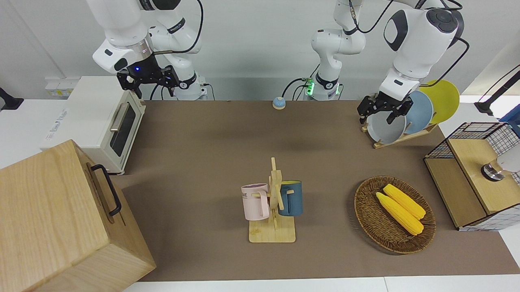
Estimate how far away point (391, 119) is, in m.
0.80
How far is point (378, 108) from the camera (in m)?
0.75
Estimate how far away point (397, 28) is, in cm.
61.2
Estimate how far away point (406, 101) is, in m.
0.74
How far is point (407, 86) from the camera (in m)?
0.62
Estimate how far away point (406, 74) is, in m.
0.62
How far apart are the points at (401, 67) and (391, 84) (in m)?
0.05
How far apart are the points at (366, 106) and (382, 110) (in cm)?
6.0
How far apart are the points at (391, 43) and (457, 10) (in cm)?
17.5
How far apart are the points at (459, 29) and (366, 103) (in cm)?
27.0
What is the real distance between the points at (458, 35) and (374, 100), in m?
0.24
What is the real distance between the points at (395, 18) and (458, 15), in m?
0.15
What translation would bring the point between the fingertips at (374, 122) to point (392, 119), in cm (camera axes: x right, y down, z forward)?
4.6, -0.7, -2.2
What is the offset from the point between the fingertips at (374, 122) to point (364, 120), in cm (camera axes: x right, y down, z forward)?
-4.6, -0.4, -2.9
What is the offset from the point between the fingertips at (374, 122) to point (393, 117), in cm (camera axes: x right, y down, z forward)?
4.7, -1.3, -3.0
